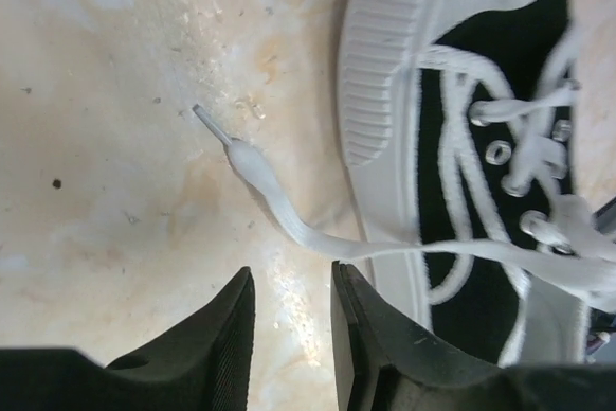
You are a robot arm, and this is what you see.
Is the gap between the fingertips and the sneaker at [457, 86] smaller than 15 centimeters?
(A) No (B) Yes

(B)

